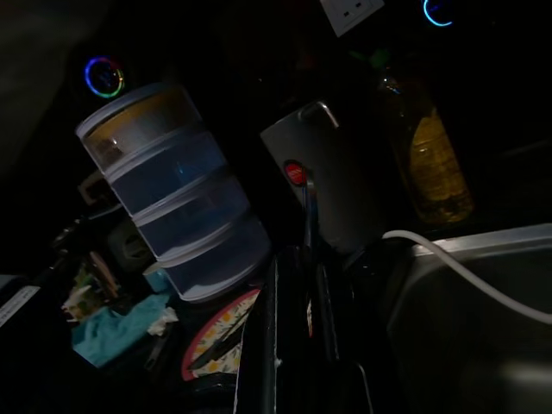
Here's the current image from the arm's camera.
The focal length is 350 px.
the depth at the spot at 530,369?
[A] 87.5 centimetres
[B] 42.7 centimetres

[B]

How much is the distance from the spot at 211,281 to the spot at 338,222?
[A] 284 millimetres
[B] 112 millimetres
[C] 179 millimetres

[A]

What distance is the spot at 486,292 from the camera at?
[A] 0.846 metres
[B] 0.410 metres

[B]

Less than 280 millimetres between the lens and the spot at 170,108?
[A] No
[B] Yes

[A]

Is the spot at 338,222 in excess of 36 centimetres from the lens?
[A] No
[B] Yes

[B]

